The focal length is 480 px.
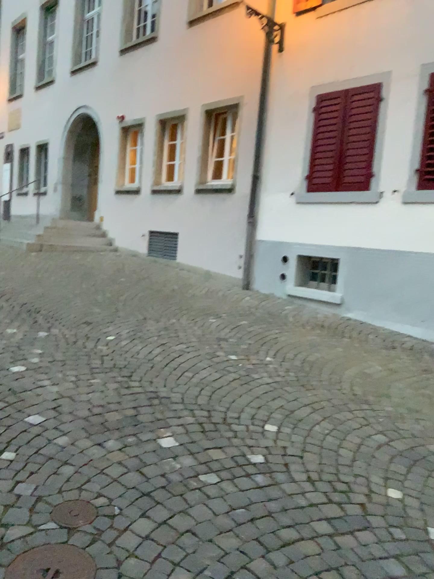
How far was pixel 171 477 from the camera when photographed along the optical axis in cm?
232

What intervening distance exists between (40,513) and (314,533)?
115cm

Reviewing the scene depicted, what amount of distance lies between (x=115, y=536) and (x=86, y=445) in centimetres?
68

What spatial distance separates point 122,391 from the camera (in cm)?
327

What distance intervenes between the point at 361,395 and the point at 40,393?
2350 millimetres

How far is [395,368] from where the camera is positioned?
4434mm

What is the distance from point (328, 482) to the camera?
2.47 meters

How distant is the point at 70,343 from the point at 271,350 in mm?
1869

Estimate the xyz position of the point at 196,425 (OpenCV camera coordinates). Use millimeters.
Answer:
(-119, 865, 2922)

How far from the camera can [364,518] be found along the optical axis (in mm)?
2207

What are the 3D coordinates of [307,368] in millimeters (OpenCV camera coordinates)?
(804, 753, 4227)

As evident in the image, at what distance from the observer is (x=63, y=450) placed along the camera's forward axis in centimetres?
243

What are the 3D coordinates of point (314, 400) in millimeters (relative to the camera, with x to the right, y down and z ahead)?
(724, 865, 3543)

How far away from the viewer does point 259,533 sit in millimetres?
2006

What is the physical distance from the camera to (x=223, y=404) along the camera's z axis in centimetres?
329

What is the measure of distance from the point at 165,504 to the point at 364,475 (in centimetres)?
113

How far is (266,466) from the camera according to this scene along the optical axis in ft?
8.34
